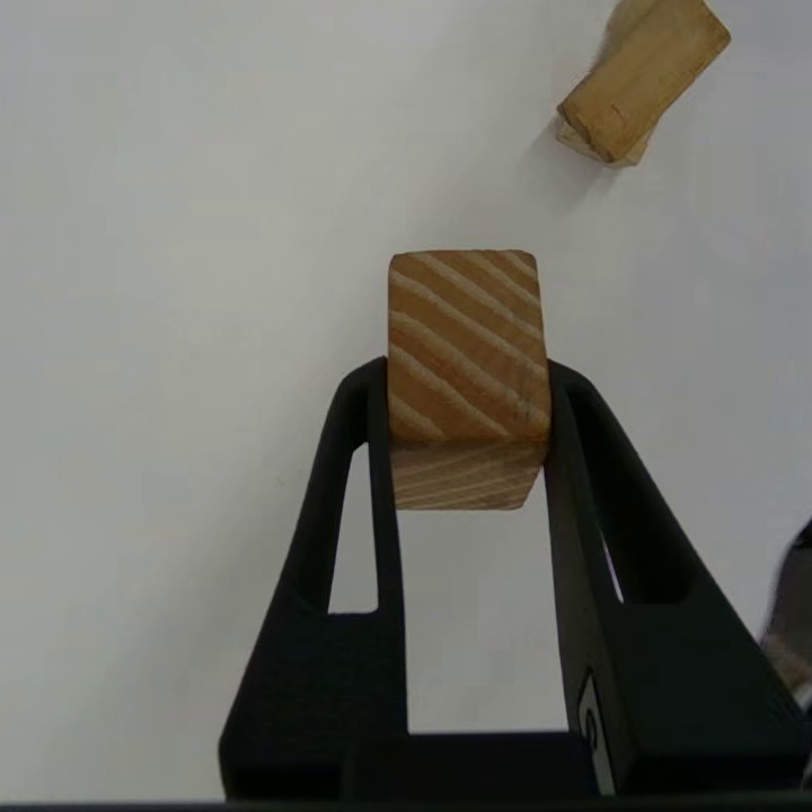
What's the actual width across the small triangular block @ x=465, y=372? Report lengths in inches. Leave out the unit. 1.0
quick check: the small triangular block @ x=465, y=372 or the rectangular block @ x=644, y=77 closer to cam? small triangular block
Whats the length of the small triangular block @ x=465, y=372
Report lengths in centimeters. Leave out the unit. 4.5
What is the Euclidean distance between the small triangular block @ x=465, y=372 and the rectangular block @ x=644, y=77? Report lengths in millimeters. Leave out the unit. 218
